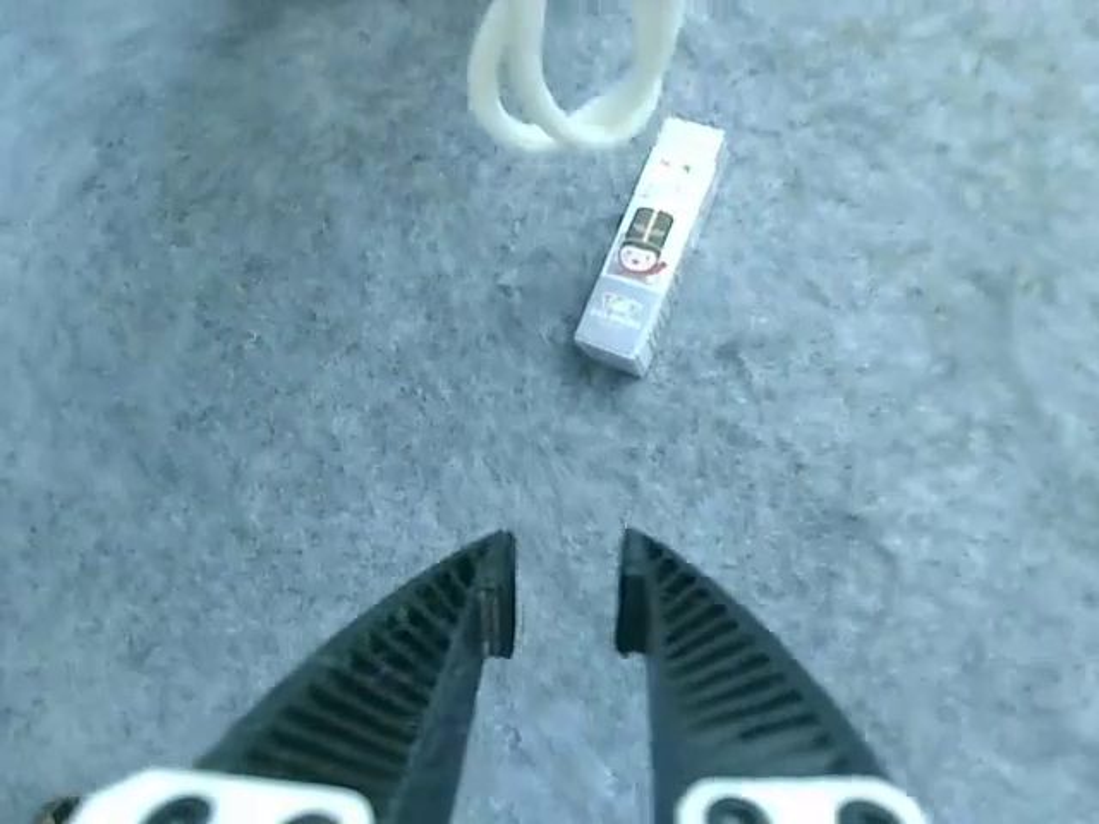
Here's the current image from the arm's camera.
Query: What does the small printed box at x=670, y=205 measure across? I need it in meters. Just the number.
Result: 0.017
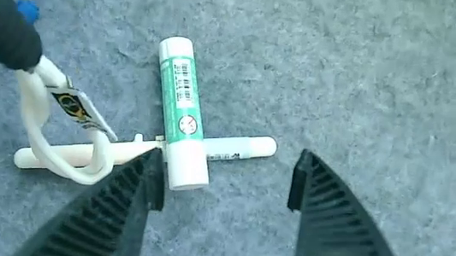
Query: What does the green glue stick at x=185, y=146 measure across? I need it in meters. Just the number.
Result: 0.019
